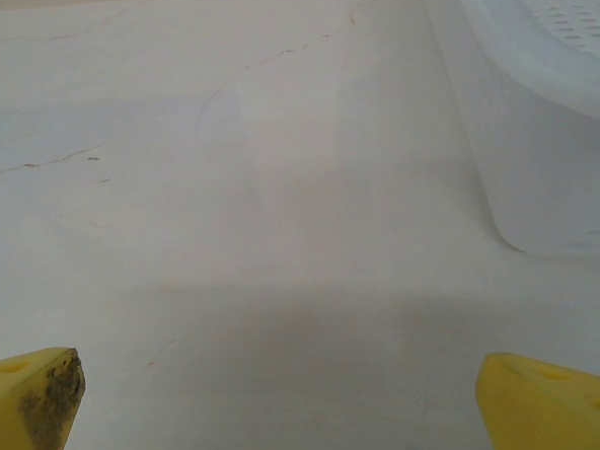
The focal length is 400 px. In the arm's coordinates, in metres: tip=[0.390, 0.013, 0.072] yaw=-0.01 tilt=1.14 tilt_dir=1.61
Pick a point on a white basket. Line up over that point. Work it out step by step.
White basket: at (520, 45)
Where the gripper would land: (295, 426)
Offset right in the image ~ 0.061 m
Offset up in the image ~ 0.062 m
Image right, in the arm's axes = (cos(yaw), sin(yaw)) = (cos(-0.01), sin(-0.01)) = (1.000, -0.010)
Image up, in the arm's axes = (-sin(yaw), cos(yaw)) = (0.010, 1.000)
Move = offset right * image right + offset up * image up = 0.061 * (1.000, -0.010) + 0.062 * (0.010, 1.000) = (0.062, 0.061) m
Goal = tip + move = (0.390, 0.013) + (0.062, 0.061) = (0.452, 0.074) m
Distance to move = sqrt(0.062**2 + 0.061**2) = 0.087 m
Lined up before the move (within 0.02 m)? 0.087 >= 0.02, so no
